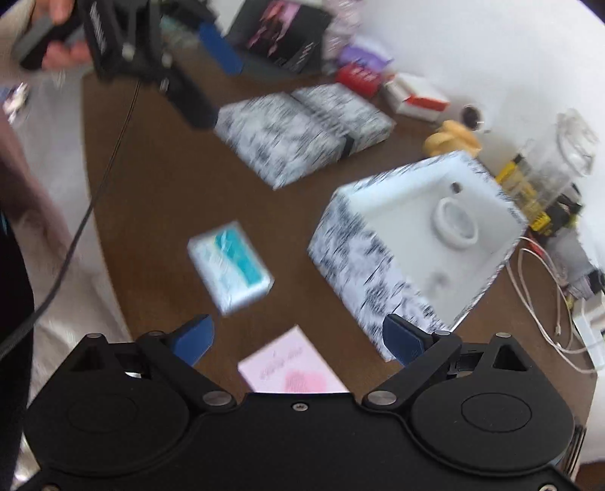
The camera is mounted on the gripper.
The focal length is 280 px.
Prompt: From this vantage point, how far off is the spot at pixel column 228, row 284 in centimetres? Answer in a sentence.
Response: From the look of it, the spot at pixel column 228, row 284 is 26cm from the camera.

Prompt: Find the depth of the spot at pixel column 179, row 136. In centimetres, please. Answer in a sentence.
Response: The distance from the camera to the spot at pixel column 179, row 136 comes out to 40cm.

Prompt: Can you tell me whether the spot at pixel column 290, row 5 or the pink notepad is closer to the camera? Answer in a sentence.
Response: Of the spot at pixel column 290, row 5 and the pink notepad, the lower depth value goes to the pink notepad.

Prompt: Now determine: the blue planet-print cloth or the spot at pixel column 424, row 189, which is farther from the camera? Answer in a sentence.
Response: I can't find the blue planet-print cloth in this picture.

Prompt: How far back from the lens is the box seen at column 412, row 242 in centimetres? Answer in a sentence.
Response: Looking through the camera, the box seen at column 412, row 242 is about 36cm away.

